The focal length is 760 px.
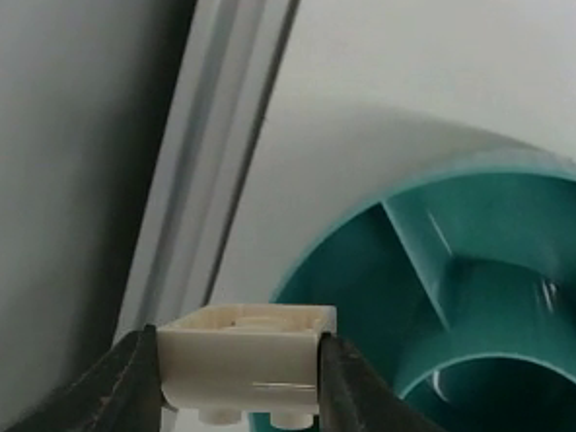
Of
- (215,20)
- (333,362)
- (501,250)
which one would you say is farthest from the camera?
(215,20)

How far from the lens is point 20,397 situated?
1.328 ft

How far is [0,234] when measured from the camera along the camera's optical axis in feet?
1.092

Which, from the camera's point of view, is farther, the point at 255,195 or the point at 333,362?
the point at 255,195

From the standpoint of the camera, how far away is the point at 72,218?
386 millimetres

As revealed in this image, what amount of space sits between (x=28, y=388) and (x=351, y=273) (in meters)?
0.235

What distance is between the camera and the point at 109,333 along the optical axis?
0.469 meters

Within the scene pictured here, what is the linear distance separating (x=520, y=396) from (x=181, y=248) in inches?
6.80

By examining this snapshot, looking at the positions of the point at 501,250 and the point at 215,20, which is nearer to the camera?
the point at 501,250

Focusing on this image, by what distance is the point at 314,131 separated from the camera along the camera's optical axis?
1.007 feet

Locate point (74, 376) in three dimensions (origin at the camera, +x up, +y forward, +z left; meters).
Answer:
(-0.098, 0.457, 0.130)

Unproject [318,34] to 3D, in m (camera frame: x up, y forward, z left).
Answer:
(0.070, 0.300, -0.012)

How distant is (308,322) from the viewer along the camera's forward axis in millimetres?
156

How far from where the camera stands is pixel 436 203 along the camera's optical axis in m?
0.261

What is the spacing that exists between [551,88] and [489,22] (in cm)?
3.3

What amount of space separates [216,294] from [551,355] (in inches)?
6.58

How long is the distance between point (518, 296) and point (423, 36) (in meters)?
0.109

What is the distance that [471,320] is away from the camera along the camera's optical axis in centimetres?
21.9

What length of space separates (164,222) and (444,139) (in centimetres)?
14.6

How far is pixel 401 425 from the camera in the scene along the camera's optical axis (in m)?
0.095

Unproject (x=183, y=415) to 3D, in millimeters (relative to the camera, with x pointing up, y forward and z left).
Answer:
(-92, 347, 48)

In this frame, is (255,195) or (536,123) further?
(255,195)

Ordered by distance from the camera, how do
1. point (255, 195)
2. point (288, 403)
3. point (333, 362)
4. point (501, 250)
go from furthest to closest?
point (255, 195) → point (501, 250) → point (288, 403) → point (333, 362)
